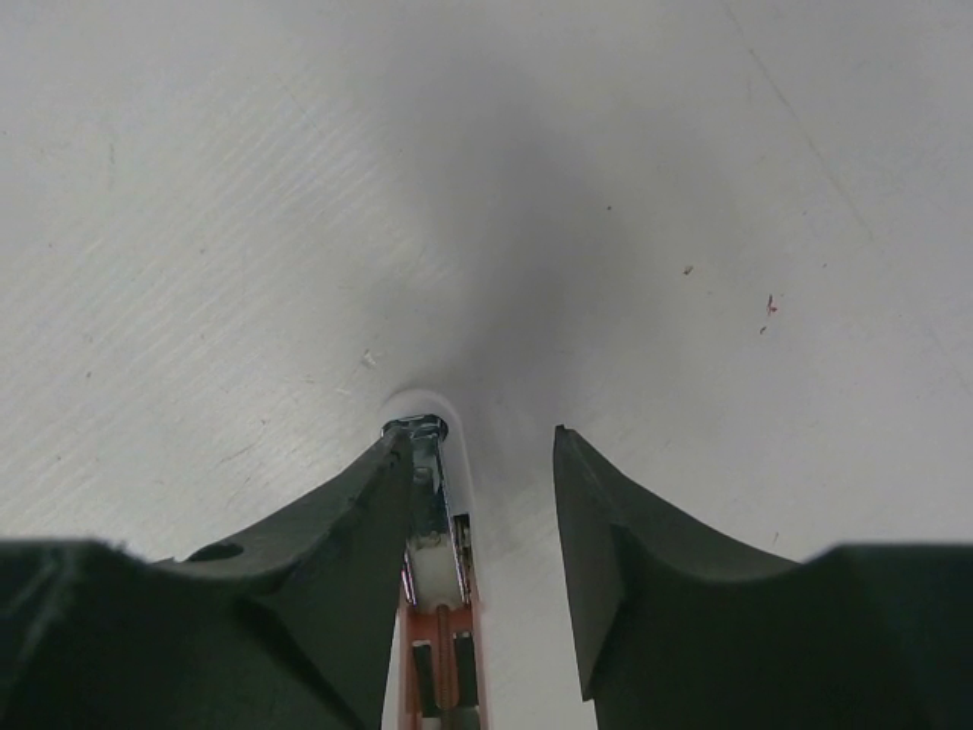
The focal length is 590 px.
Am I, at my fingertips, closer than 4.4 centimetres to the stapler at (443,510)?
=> Yes
